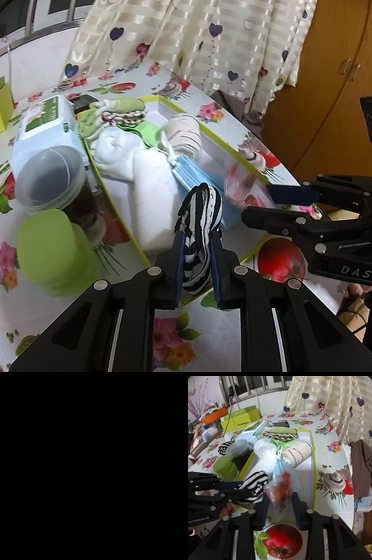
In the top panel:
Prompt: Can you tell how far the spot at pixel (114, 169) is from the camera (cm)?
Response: 15.6 cm from the camera.

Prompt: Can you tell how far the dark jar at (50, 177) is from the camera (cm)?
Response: 11.6 cm from the camera.

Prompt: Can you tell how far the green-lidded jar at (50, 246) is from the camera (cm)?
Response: 7.7 cm from the camera.

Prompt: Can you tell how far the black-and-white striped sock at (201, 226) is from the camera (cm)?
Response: 11.2 cm from the camera.

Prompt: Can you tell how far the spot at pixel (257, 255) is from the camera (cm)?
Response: 16.0 cm from the camera.

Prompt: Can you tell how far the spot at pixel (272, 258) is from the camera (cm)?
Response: 15.9 cm from the camera.

